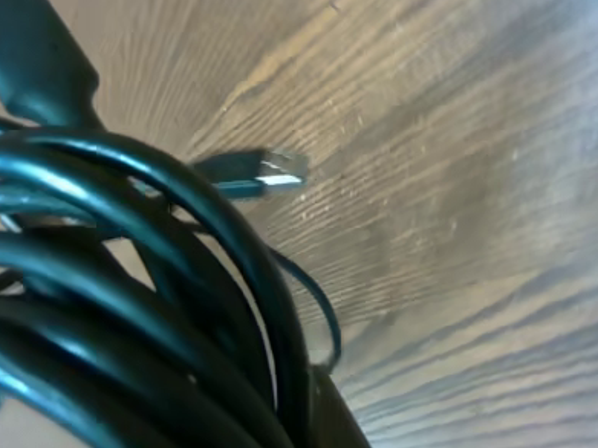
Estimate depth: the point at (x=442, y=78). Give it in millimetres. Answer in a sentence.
Along the camera's viewing axis, the point at (x=442, y=78) is 212 mm out.
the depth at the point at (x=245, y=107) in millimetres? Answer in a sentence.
The range from the camera to the point at (x=245, y=107) is 316 mm.
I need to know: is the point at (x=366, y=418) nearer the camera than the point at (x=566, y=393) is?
no
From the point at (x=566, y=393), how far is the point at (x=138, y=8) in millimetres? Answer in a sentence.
Measured point to point, the point at (x=566, y=393) and the point at (x=138, y=8) are 385 mm apart.
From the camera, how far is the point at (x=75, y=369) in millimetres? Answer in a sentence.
The estimated depth of the point at (x=75, y=369) from the camera is 64 mm.
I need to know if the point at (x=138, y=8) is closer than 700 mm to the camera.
yes
